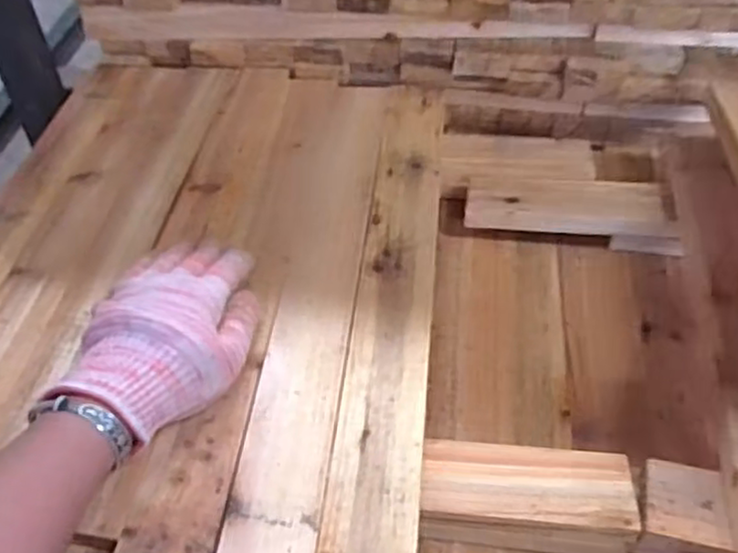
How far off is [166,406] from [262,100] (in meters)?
0.385

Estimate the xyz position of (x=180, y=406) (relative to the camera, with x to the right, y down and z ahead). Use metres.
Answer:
(-0.110, 0.076, 0.395)

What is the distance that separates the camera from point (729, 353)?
0.487m

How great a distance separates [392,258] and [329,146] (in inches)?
6.04

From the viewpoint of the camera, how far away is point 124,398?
0.366m

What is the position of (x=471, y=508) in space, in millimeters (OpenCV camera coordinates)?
(61, 139, 410)

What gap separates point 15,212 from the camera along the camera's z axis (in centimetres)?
56.7

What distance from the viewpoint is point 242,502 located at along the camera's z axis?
1.236 ft

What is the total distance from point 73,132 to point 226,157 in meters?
0.162

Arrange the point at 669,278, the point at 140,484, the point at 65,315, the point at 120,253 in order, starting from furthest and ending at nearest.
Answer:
the point at 669,278
the point at 120,253
the point at 65,315
the point at 140,484

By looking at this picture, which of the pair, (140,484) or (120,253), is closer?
(140,484)

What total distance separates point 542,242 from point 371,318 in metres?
0.237

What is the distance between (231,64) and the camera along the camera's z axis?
2.424 feet

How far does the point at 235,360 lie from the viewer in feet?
1.378

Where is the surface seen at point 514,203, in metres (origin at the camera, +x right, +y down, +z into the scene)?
(0.123, -0.061, 0.629)

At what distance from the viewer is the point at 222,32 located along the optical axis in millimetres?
729

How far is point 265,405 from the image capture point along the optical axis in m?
0.424

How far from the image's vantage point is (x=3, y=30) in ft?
2.145

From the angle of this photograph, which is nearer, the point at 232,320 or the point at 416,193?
the point at 232,320

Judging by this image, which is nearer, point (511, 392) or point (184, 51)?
point (511, 392)

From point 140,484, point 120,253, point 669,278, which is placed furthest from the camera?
point 669,278

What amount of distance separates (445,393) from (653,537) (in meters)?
0.170

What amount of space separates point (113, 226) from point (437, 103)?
12.45 inches
